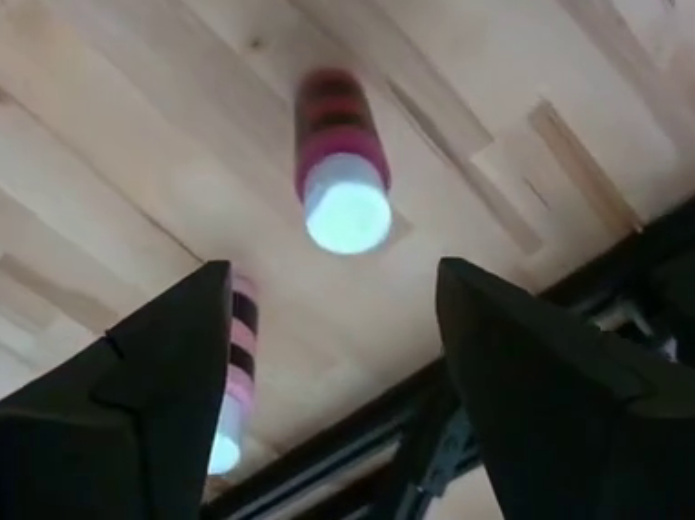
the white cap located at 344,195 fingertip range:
75 mm
